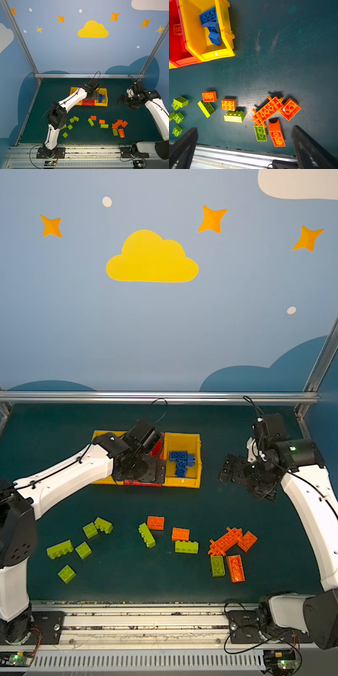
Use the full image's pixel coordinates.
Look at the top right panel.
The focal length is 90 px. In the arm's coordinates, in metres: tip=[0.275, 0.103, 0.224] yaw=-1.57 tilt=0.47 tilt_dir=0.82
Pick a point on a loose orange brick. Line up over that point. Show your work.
Loose orange brick: pixel (228, 104)
Going straight down, the gripper lands at: (264, 85)
Error right in the image ~ -0.114 m
Error up in the image ~ -0.068 m
Image right, in the arm's axes = (cos(yaw), sin(yaw)) = (cos(-1.57), sin(-1.57)) = (0.001, -1.000)
Image up, in the arm's axes = (-sin(yaw), cos(yaw)) = (1.000, 0.001)
Move = error right * image right + error up * image up = -0.114 * (0.001, -1.000) + (-0.068) * (1.000, 0.001) = (-0.068, 0.114) m
New position = tip + move = (0.275, 0.103) + (-0.068, 0.114) = (0.207, 0.217) m
Distance to move = sqrt((-0.068)**2 + 0.114**2) = 0.133 m
Lined up before moving (within 0.02 m)? 0.133 >= 0.02, so no
